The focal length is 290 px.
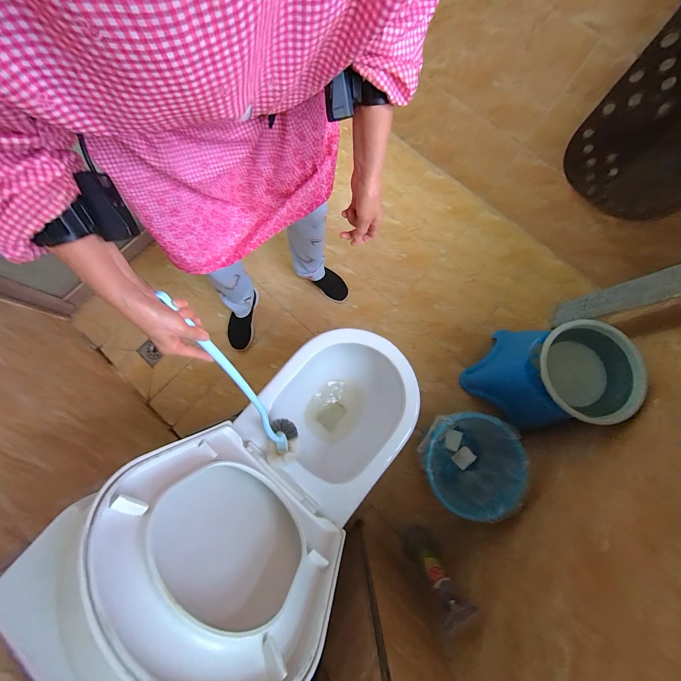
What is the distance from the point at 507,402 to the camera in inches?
41.91

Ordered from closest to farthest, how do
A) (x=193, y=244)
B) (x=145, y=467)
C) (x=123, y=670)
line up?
(x=123, y=670), (x=145, y=467), (x=193, y=244)

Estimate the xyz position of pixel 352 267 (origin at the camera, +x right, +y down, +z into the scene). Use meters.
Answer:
(0.050, -0.303, 1.204)

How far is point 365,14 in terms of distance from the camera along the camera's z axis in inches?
9.29

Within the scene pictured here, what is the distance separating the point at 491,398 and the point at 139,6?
3.935 ft

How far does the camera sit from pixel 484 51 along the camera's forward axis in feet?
2.842

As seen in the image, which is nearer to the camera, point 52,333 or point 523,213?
point 52,333

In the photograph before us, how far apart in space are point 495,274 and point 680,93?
0.680 m

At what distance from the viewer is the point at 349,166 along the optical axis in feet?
3.835

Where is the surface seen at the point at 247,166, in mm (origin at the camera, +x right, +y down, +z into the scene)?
(-186, -348, 582)

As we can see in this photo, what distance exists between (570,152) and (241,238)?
102.4cm

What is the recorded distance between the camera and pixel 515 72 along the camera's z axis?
868 mm

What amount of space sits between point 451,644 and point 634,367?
0.810 metres

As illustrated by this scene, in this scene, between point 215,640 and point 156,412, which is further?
point 156,412

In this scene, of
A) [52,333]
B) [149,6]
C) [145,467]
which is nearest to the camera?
[149,6]

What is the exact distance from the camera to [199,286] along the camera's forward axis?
1203 mm

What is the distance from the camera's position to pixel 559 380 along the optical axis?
834mm

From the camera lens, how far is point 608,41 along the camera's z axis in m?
0.704

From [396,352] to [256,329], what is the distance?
667 mm

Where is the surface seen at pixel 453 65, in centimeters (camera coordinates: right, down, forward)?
(35.8, -86.7, 91.9)

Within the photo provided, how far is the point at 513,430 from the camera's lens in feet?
2.789

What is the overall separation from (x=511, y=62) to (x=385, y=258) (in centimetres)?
67.6

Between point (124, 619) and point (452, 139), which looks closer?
point (124, 619)
